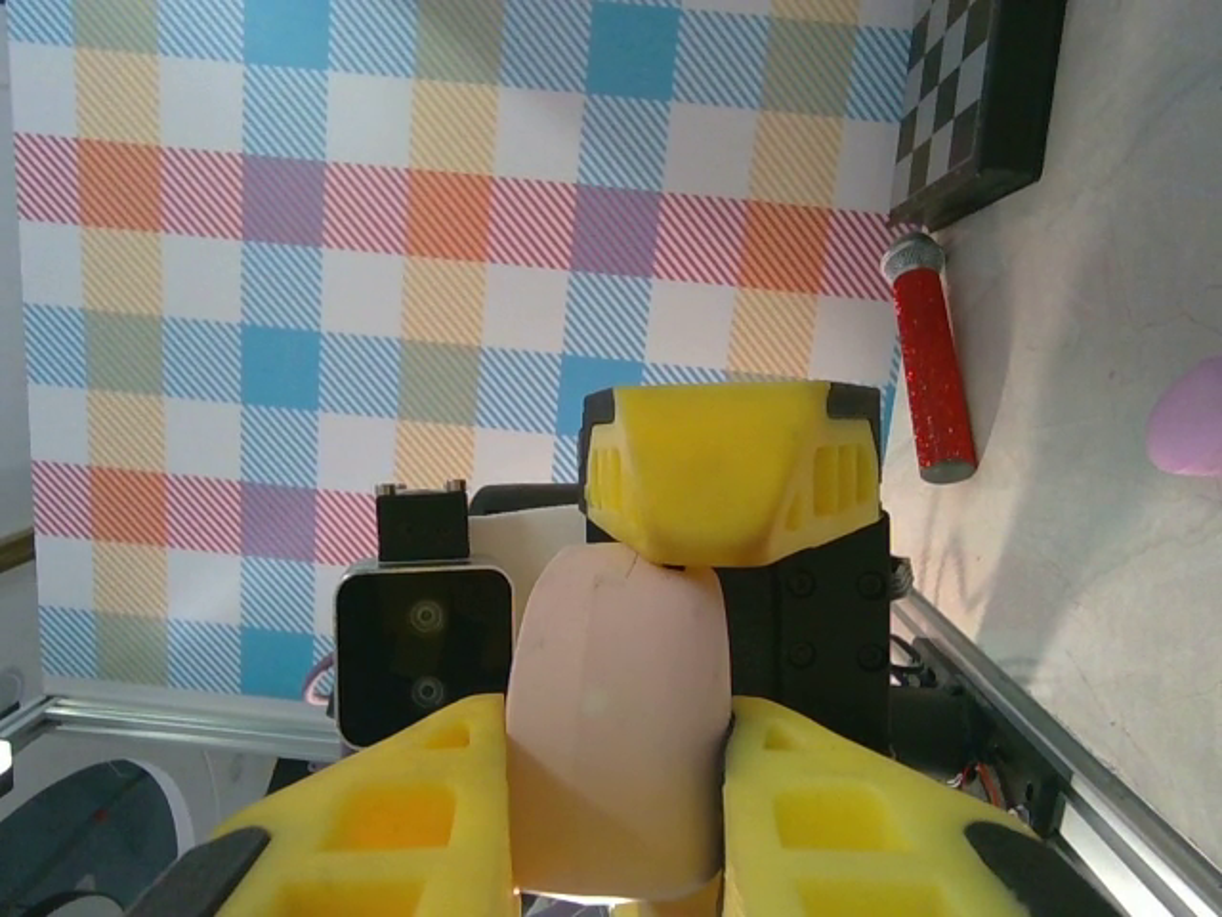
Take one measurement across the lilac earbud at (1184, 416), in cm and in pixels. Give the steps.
Actual size ~ 4.3 cm
Opposite edges: (1184, 377), (1184, 474)
Size in the image = 474 - 377 = 97 px
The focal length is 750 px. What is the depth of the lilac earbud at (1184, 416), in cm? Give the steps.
Distance = focal length * actual size / size in the image = 750 * 4.3 / 97 = 33.2 cm
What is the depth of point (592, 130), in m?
0.759
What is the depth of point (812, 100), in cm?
74.7
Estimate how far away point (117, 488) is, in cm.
84.9
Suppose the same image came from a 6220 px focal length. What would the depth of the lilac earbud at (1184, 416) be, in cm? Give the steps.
Distance = focal length * actual size / size in the image = 6220 * 4.3 / 97 = 275.7 cm
